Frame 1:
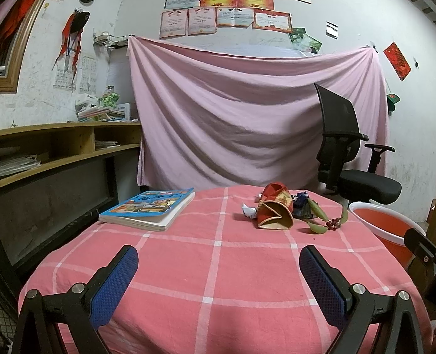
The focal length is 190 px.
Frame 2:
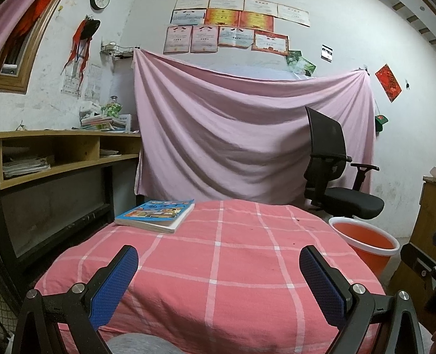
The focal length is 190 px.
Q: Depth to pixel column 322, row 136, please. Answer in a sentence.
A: Pixel column 322, row 136 sits about 103.0cm away.
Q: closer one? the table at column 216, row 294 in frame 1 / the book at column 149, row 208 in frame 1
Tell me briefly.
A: Looks like the table.
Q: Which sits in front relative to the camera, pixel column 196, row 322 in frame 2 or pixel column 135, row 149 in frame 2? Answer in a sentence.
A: The closer one is pixel column 196, row 322 in frame 2.
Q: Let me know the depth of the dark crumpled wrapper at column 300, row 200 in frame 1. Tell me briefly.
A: Close to 33.0cm.
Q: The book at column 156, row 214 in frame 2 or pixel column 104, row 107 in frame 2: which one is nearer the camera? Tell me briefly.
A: Closer: the book at column 156, row 214 in frame 2
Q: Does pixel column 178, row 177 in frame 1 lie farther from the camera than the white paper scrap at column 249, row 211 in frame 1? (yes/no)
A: Yes
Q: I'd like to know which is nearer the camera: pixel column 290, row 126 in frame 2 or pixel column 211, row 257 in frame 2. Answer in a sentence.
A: Pixel column 211, row 257 in frame 2 is in front.
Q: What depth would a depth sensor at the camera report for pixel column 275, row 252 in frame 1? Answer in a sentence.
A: The camera is 22.8cm from pixel column 275, row 252 in frame 1.
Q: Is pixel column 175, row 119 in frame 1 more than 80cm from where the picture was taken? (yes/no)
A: Yes
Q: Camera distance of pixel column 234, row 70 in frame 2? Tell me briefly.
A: About 121.2cm.
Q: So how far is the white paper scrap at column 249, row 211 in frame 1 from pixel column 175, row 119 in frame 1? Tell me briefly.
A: Around 94.4cm, point to point.
